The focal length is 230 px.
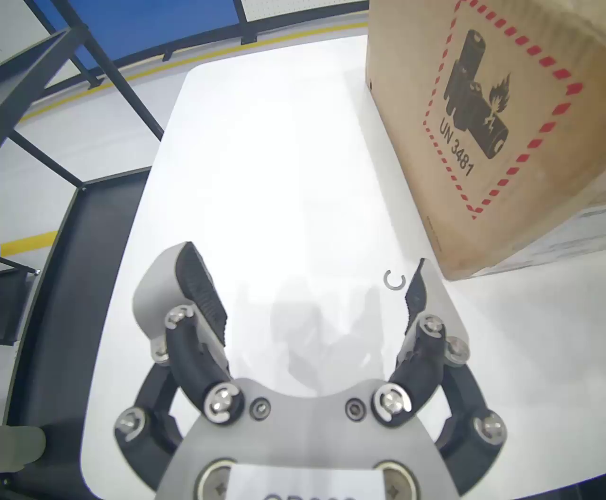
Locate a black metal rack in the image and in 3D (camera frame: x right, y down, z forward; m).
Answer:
[61, 283], at (-0.620, 0.086, 0.527)

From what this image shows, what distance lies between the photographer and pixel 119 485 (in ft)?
0.501

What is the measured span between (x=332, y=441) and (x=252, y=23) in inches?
100.84

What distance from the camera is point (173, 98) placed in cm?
153.4

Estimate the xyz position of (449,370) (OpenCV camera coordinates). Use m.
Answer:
(0.050, 0.043, 0.078)

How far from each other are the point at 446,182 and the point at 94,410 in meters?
0.342

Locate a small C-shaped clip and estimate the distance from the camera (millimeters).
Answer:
(386,281), 193 millimeters

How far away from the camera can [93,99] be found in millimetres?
1706

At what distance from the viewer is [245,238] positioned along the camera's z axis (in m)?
0.231

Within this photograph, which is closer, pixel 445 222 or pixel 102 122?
pixel 445 222

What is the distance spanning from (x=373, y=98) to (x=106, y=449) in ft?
1.497

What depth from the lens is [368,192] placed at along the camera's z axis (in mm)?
235

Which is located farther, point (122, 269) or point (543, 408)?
point (122, 269)

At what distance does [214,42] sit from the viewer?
1.825m

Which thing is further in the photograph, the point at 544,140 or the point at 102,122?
the point at 102,122

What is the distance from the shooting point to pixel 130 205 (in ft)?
2.036

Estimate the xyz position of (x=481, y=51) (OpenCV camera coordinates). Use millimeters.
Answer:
(85, -98, 101)

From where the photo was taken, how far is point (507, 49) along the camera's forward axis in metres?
0.086

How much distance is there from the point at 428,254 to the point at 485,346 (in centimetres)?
8.2
